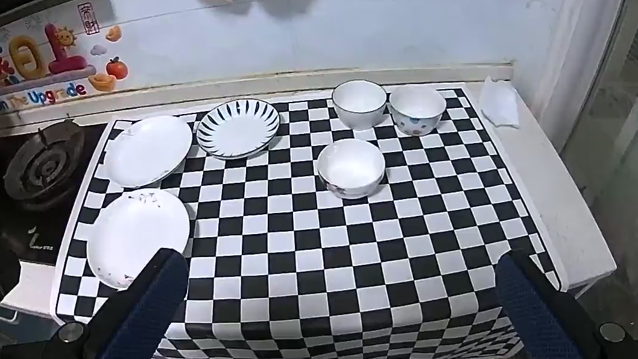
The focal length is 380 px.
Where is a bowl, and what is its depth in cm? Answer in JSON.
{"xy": [351, 163], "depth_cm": 66.4}
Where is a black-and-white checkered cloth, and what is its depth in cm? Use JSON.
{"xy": [312, 286], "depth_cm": 51.1}
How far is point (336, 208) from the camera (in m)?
0.609
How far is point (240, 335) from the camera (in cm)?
46.1
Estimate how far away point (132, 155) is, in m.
0.706
